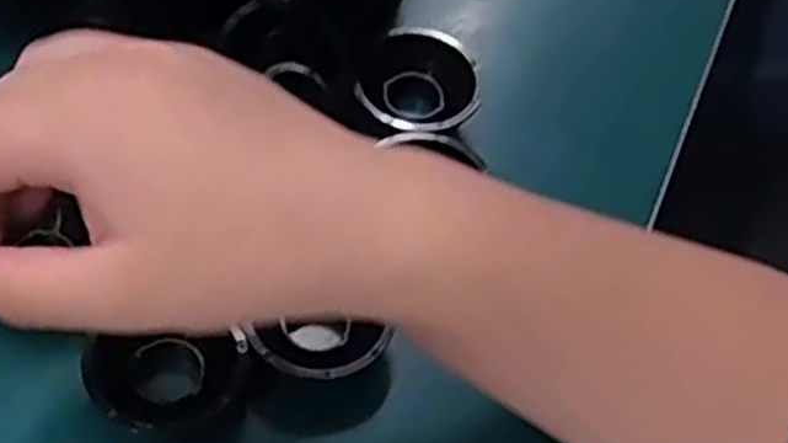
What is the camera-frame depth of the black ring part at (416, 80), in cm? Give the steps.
Edge pixels: (354, 87), (478, 86)
Actual size across the view ≈ 5.5 cm
Size in pixels = √((478 - 354)² + (87 - 86)²) = 124 px
Focal length ≈ 920 px
Distance from the camera = focal length × actual size / size in pixels = 920 × 5.5 / 124 = 40.8 cm
